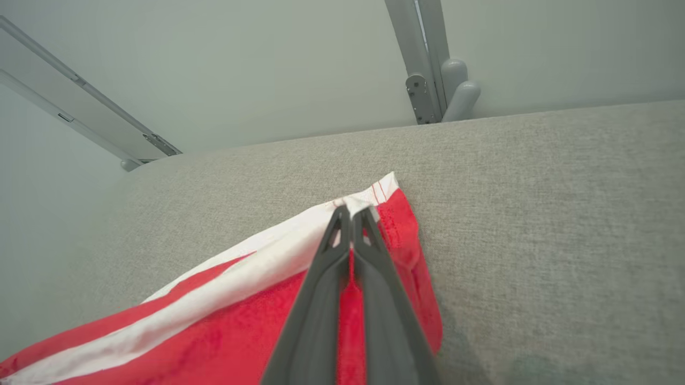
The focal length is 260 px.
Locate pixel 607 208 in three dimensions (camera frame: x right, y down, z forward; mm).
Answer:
(143, 9, 136)

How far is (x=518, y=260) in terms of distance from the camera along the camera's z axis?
0.455ft

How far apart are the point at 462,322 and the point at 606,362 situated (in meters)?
0.056

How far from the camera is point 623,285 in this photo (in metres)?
0.114

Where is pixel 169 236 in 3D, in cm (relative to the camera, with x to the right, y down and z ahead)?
(-19.4, 5.1, 29.5)

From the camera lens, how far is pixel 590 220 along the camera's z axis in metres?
0.136

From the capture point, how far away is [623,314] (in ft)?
0.353

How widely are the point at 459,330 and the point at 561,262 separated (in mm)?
62

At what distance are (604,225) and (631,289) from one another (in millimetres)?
34

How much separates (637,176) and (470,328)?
0.420ft

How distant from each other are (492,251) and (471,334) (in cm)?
4.7

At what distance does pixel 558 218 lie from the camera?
5.64 inches

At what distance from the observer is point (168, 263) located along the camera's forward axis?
26.3cm

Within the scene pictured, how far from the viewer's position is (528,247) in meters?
0.140

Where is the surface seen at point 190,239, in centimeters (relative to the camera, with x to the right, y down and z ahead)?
(-15.6, 5.0, 27.3)

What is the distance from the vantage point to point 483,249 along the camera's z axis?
5.87 inches

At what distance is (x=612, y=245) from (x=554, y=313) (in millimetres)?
47

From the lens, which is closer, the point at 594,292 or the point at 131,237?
the point at 594,292

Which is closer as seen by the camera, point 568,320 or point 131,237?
point 568,320

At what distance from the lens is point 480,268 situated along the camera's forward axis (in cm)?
14.3
